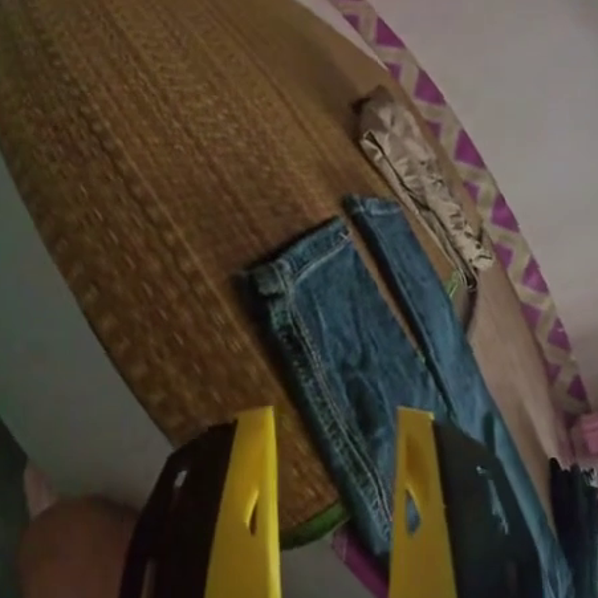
Where in the image can you see the jeans? Not visible? Then just say 'N/A'.
=> (x=362, y=356)
Distance, the point at (x=334, y=466) to the point at (x=385, y=385), in centimetres? Number only.
=> 11.5
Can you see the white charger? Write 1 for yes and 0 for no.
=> 0
Work out how far the point at (x=316, y=354) is from the camera's viewpoint. (Unit: centimetres) Number only.
=> 27.3
More than 10cm between the camera and the woven mat at (x=138, y=104)? Write 1 for yes and 0 for no. Not visible? Then just say 'N/A'.
=> 1
Where in the image do you see the folded pale garment, and how far from the camera (in centimetres)? Not visible? Then just say 'N/A'.
=> (x=415, y=178), 69.6cm
